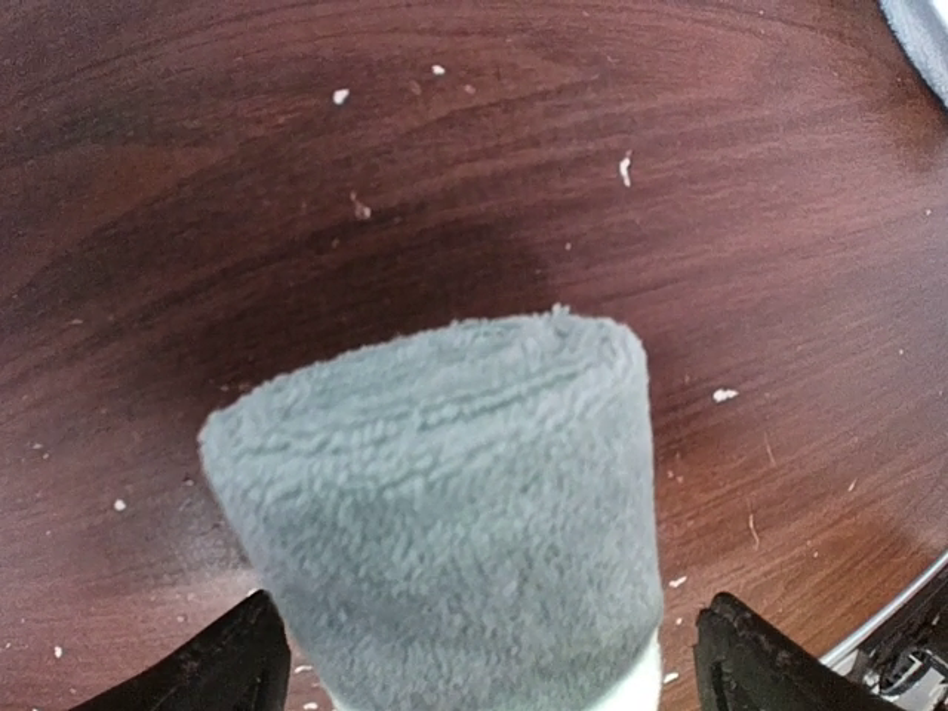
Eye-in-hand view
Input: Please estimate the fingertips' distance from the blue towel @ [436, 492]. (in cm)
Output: Roughly 5.2 centimetres.
